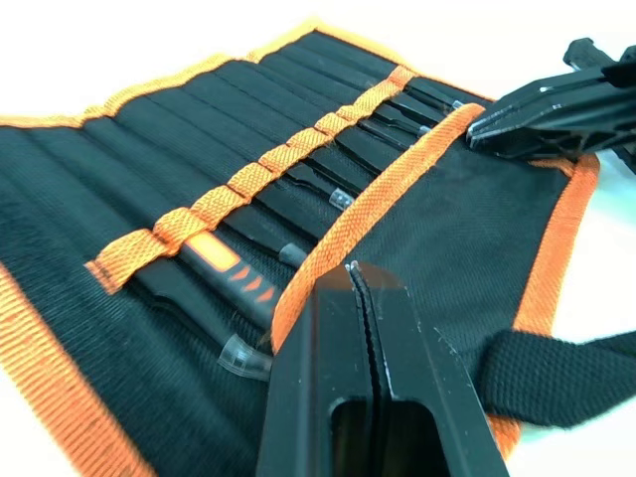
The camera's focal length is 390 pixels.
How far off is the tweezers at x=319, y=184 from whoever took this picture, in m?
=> Roughly 0.14 m
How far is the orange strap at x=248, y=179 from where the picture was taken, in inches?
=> Roughly 5 in
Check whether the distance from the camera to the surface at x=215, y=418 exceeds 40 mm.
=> Yes
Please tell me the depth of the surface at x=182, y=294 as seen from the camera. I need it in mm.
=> Roughly 98 mm
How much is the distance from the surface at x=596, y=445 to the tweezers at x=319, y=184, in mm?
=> Roughly 104 mm
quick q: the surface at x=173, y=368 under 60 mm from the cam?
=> No
